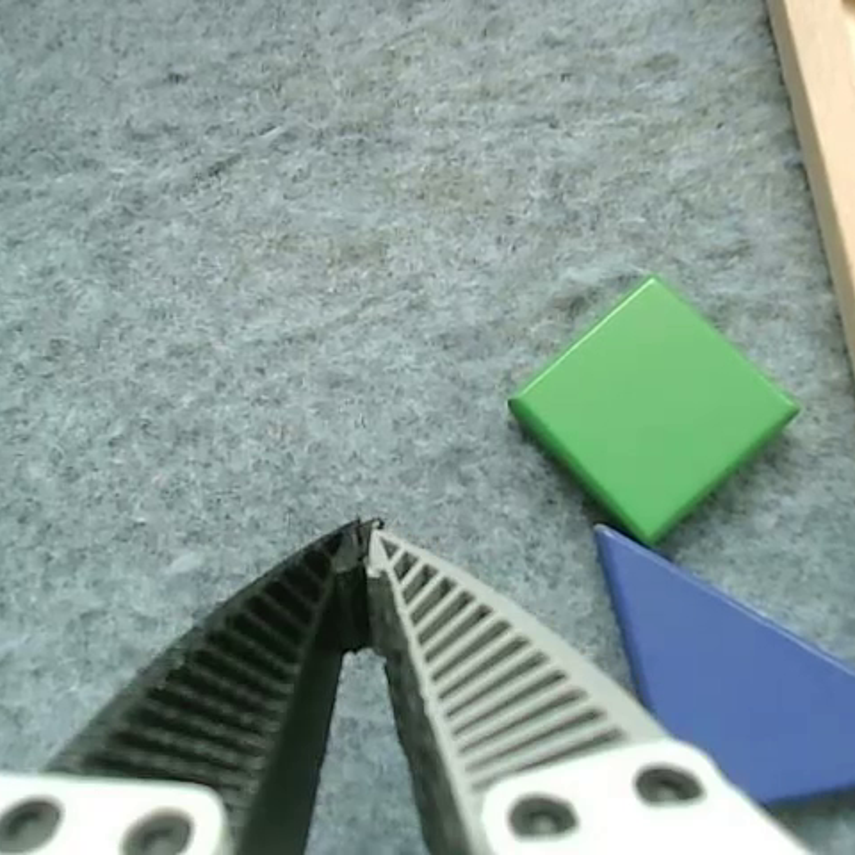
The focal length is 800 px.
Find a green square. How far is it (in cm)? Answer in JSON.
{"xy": [656, 407], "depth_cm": 13.7}
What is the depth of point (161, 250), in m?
0.173
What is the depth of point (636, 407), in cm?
13.8
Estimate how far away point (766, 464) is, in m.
0.141
